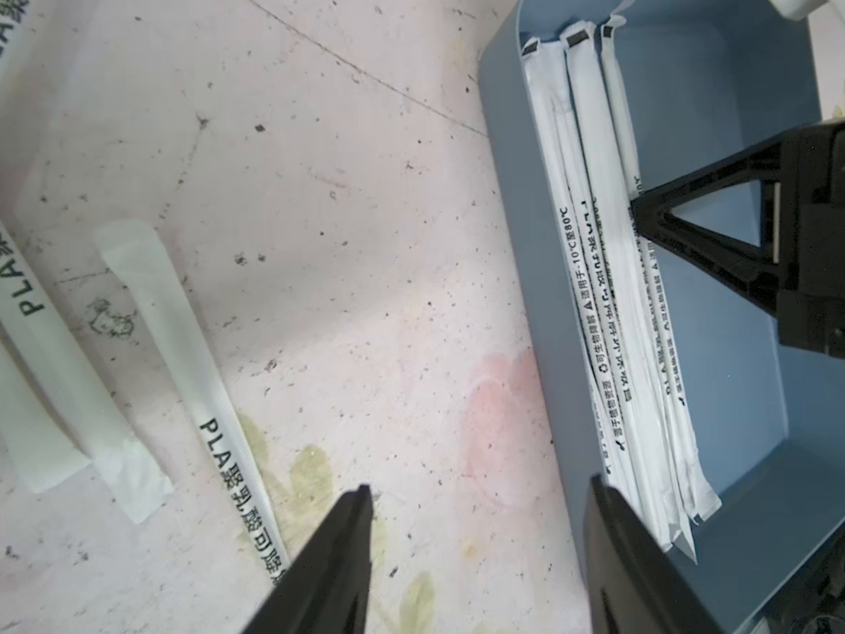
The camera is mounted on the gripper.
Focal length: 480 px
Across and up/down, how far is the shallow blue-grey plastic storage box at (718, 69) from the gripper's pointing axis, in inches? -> 5.3 in to the right; 2.0 in up
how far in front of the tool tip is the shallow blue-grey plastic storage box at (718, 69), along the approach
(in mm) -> 223 mm
